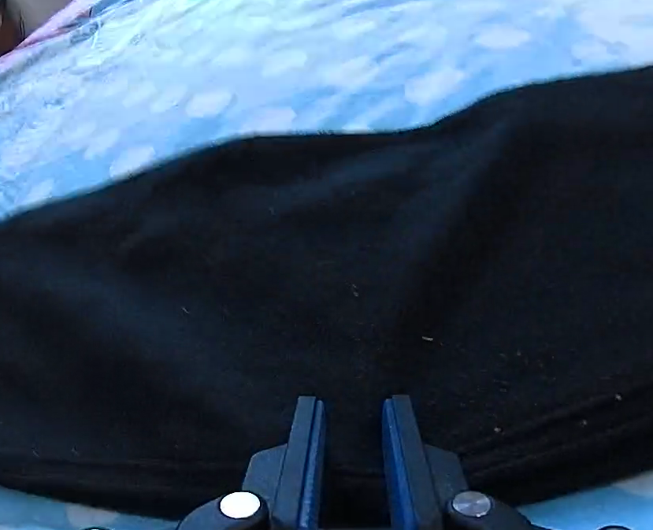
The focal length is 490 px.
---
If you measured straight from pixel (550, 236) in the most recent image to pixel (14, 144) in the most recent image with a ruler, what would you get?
46.9cm

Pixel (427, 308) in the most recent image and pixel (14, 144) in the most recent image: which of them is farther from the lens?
pixel (14, 144) in the most recent image

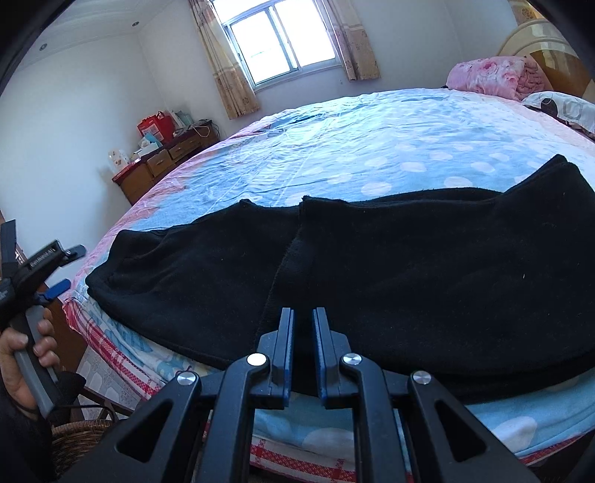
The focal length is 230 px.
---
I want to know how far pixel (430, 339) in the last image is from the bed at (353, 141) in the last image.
36.7cm

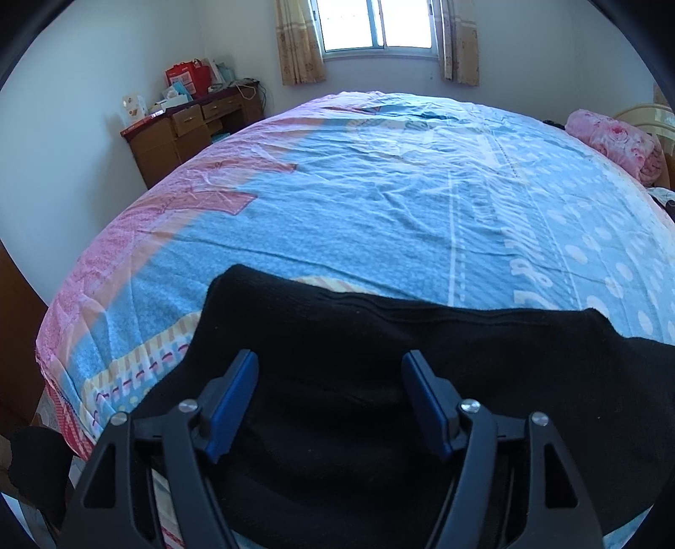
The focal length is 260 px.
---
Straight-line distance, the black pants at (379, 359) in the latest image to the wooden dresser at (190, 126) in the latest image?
187.0cm

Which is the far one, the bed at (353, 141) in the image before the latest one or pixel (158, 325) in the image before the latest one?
the bed at (353, 141) in the image before the latest one

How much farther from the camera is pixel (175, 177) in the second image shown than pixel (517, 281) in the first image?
47.6cm

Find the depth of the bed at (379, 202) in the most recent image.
24.8cm

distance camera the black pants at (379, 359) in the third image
11.6cm

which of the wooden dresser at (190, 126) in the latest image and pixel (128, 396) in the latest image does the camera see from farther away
the wooden dresser at (190, 126) in the latest image

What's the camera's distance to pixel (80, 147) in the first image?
32.3cm

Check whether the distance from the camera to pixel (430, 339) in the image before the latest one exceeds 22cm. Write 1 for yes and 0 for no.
0

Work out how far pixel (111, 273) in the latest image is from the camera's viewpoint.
20.2cm

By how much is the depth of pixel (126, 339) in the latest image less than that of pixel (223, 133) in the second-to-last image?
216.9cm

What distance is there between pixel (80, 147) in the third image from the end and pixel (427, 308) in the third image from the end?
30.3cm

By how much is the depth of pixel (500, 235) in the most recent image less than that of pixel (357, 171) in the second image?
6.0cm

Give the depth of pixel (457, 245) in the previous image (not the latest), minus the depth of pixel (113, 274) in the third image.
-8.1cm

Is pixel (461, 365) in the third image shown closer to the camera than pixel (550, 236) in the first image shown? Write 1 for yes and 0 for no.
1

